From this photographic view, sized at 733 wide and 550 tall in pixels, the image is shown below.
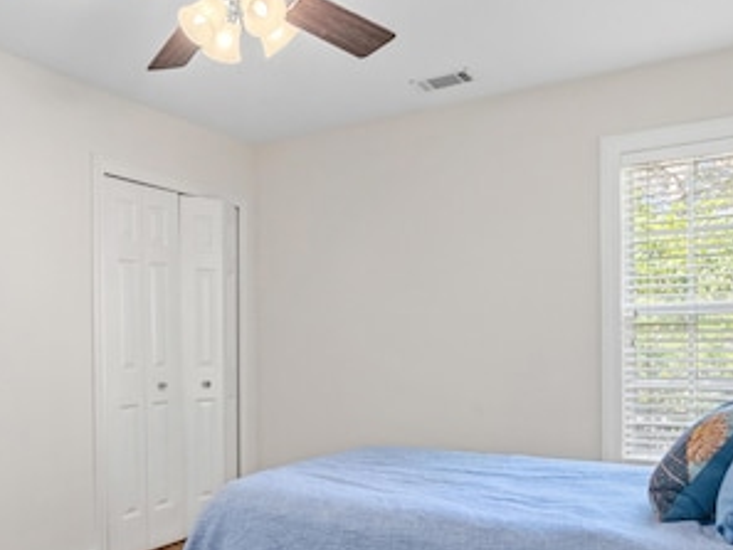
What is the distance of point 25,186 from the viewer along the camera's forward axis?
318 cm

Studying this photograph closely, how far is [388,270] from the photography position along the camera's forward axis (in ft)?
14.2

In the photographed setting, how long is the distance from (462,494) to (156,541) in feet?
7.25

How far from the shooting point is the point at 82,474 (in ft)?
11.0

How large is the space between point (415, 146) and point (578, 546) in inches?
108

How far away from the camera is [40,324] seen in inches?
126

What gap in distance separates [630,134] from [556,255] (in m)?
0.64

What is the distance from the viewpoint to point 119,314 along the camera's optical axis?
3674 millimetres

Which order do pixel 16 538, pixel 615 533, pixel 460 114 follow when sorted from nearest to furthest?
pixel 615 533 < pixel 16 538 < pixel 460 114

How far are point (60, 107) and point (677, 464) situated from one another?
116 inches

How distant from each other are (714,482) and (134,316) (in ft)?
9.02

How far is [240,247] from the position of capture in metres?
4.66

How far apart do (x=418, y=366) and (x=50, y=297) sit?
6.71ft

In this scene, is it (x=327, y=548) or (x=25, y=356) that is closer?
(x=327, y=548)

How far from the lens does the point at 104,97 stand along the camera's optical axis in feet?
12.0

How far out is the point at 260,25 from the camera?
2075mm

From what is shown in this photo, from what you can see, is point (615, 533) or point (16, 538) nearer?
point (615, 533)

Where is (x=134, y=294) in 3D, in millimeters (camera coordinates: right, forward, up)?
(-1258, 3798, -105)

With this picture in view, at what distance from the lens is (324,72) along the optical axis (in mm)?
3650

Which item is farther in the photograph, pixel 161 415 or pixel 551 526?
pixel 161 415

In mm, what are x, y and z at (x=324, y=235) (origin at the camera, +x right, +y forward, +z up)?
(-283, 4544, 231)

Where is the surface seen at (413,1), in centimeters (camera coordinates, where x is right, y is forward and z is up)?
(15, 298, 103)

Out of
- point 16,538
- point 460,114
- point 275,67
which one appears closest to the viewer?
point 16,538
